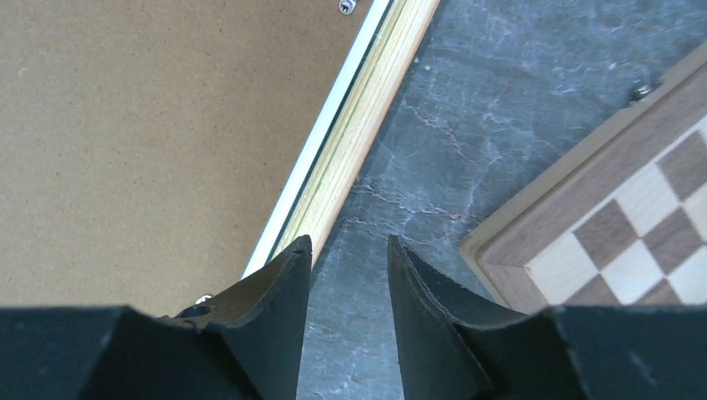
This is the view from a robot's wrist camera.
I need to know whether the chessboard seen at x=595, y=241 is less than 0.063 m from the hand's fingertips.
No

